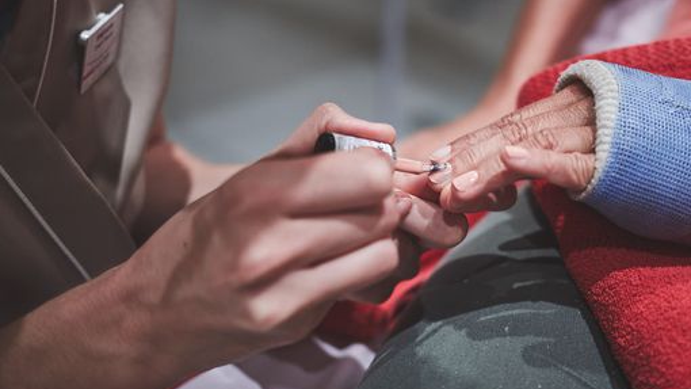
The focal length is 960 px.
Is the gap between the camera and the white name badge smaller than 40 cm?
No.
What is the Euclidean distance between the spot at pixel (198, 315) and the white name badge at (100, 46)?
22.3 cm.
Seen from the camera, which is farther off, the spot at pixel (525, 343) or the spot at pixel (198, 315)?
The spot at pixel (525, 343).
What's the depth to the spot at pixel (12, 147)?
54.3 cm.
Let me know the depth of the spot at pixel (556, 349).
53.9 cm.
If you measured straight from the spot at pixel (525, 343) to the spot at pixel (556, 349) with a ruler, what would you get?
1.8 cm.
